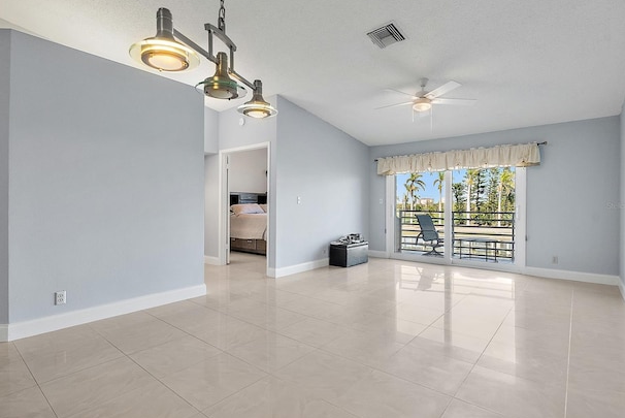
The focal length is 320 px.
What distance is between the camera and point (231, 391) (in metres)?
1.92

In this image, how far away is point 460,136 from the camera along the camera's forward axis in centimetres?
584

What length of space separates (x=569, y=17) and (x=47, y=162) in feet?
15.1

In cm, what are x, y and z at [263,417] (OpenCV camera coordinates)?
(-25, 108, 168)

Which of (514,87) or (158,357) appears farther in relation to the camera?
(514,87)

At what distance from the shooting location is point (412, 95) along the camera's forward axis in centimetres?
408

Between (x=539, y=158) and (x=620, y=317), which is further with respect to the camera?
(x=539, y=158)

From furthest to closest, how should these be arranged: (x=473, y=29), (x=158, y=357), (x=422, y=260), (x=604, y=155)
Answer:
(x=422, y=260)
(x=604, y=155)
(x=473, y=29)
(x=158, y=357)

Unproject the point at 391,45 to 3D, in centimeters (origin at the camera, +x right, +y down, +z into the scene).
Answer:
(80, -166, 327)

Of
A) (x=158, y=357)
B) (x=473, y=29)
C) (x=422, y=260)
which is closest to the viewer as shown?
(x=158, y=357)

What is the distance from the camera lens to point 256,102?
2.67 meters

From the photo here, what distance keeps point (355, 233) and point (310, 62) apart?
363 centimetres

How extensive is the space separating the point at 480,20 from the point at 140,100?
3.36 m

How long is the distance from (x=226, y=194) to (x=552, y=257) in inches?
214

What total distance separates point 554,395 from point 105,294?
144 inches

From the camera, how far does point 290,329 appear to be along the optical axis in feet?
9.45

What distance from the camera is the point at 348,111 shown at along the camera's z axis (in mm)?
5269

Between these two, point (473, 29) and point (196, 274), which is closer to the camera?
point (473, 29)

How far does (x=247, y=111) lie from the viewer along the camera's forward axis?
275 centimetres

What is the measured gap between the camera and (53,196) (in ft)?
9.36

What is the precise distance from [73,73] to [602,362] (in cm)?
488

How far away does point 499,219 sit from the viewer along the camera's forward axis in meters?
5.59

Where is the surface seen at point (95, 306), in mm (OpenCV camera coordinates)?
(-2065, 920, 3088)
